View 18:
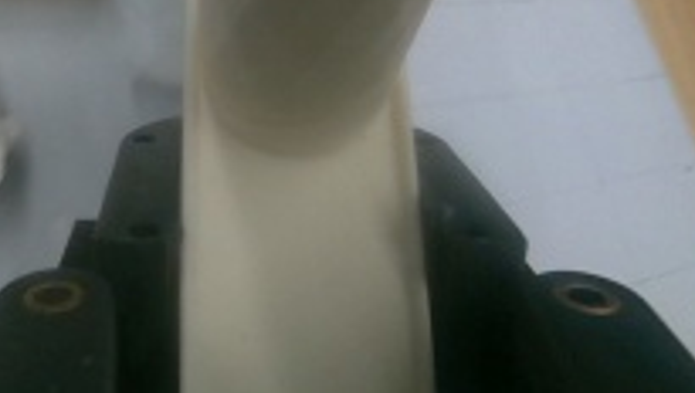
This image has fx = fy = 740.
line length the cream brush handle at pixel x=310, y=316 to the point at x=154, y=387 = 2 cm
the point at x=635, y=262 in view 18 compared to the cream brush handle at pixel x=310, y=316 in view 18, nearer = the cream brush handle at pixel x=310, y=316 in view 18
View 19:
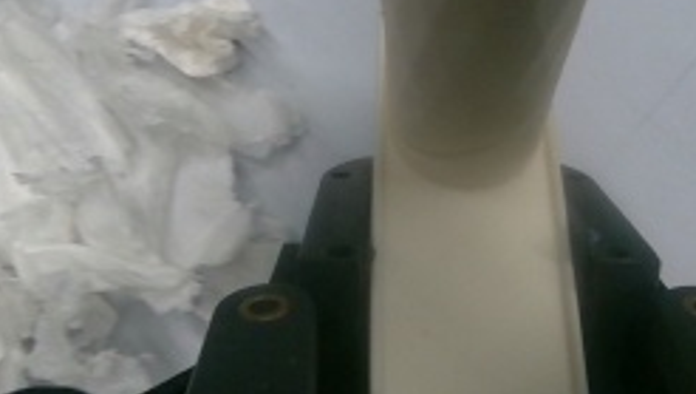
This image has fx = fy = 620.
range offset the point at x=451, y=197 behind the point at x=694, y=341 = 3 cm
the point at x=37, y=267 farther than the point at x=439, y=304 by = 7 cm
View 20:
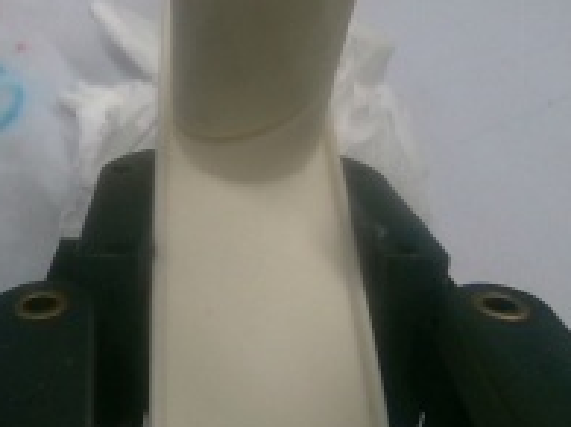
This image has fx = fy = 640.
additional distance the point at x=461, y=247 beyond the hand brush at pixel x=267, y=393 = 16 cm
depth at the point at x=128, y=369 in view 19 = 15 cm
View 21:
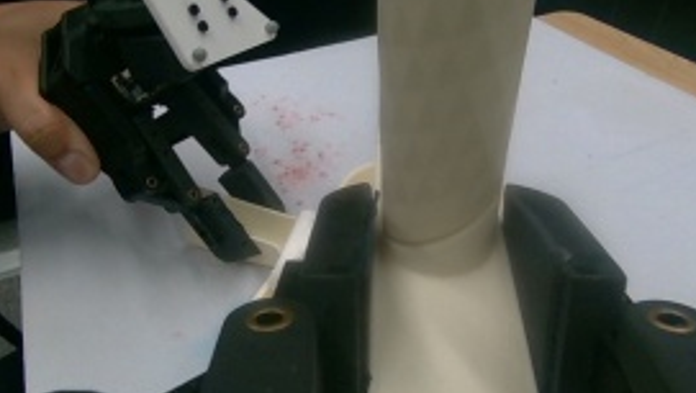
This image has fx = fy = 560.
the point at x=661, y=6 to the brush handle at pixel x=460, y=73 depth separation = 123 cm
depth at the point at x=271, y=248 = 31 cm
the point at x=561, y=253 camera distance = 8 cm
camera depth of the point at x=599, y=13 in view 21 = 140 cm
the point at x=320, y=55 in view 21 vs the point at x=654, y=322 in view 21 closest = the point at x=654, y=322 in view 21
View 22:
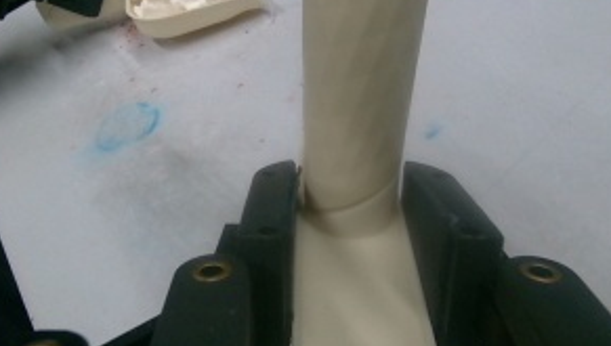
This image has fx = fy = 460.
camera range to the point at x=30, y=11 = 49 cm
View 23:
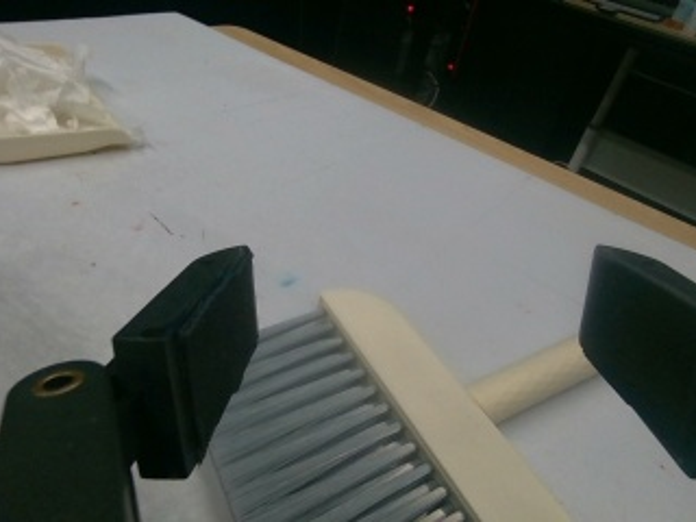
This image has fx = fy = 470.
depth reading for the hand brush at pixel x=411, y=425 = 18 cm
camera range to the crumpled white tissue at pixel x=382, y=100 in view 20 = 27 cm
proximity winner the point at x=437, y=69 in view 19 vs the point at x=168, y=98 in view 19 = the point at x=437, y=69 in view 19
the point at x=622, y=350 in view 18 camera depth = 7 cm
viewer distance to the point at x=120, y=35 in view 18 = 16 cm
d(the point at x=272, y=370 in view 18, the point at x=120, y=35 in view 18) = 10 cm
